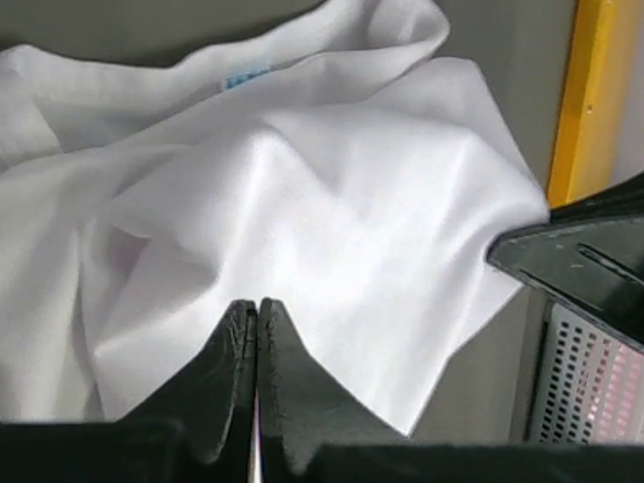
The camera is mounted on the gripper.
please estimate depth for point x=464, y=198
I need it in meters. 0.252
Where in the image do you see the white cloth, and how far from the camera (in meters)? x=285, y=233, 0.188 m
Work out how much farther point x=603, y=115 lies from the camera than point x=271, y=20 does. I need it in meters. 0.419
